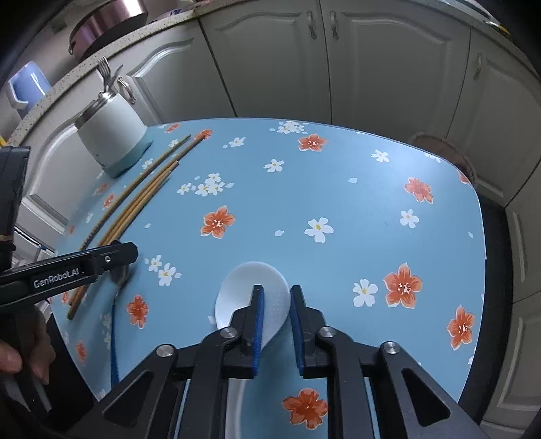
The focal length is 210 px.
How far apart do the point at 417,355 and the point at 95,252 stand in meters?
0.237

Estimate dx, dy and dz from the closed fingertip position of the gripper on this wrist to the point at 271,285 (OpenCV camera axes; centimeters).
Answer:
(-0.2, -0.8, -0.3)

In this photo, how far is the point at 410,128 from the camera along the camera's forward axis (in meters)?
0.555

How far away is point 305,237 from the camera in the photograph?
5.91 inches

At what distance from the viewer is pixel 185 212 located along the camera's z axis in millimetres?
186

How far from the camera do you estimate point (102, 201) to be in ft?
0.803

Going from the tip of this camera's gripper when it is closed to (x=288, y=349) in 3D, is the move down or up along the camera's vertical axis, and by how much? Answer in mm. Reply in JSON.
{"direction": "down", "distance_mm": 32}

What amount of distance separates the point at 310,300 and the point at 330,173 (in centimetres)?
11.0

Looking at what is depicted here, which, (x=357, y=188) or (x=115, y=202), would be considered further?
(x=115, y=202)

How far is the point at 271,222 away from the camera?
161 mm

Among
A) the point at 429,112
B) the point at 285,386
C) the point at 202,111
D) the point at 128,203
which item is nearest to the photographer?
the point at 285,386

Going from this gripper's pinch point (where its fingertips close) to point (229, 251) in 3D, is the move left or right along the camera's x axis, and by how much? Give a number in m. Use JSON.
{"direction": "left", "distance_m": 0.034}

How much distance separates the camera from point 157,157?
25.2cm

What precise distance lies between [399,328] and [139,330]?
200 millimetres

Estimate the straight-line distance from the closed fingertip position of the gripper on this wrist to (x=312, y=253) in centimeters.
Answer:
4.1

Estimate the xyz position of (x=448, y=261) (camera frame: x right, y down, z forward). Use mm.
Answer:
(135, 17, 117)

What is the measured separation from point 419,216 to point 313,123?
0.156 metres

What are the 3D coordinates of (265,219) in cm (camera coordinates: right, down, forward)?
(-0.5, -1.6, 16.4)

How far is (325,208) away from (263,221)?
0.163ft

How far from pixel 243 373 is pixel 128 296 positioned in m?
0.154

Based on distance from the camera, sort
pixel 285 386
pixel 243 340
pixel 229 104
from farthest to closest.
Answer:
1. pixel 229 104
2. pixel 285 386
3. pixel 243 340

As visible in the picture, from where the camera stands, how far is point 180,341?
131 millimetres

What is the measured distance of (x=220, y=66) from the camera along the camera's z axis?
0.619 metres

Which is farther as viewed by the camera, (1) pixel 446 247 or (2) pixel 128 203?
(2) pixel 128 203

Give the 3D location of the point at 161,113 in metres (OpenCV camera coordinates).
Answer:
(-0.371, -0.421, 0.528)

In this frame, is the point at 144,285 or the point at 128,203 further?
the point at 128,203

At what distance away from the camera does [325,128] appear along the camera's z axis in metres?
0.205
